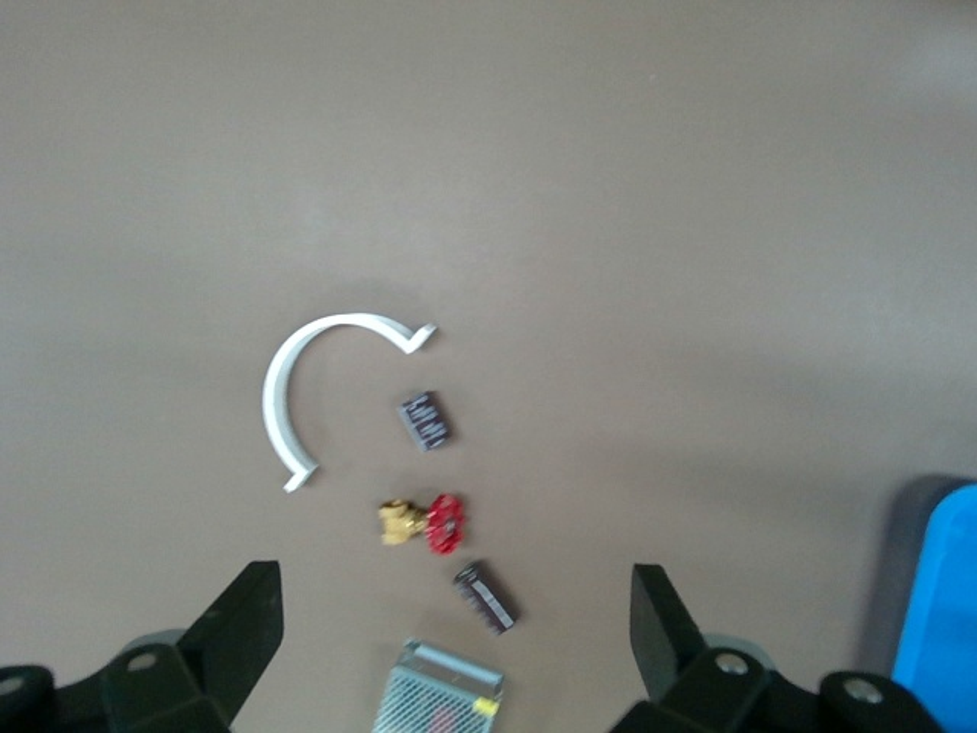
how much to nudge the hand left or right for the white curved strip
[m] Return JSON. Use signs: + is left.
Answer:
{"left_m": 0.17}
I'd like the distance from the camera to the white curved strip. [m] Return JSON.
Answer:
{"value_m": 0.54}
